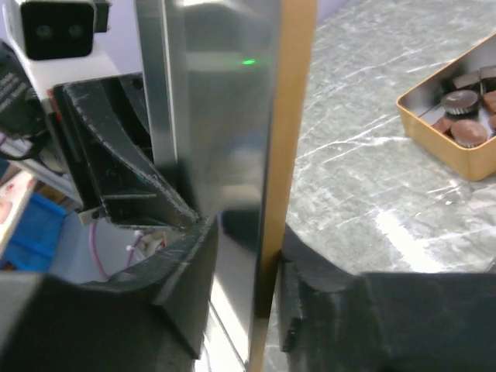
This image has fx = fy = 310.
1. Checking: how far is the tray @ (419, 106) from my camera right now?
14.5 in
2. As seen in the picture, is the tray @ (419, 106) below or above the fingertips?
above
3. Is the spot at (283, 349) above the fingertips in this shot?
no
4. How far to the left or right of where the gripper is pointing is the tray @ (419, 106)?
8.1 in right
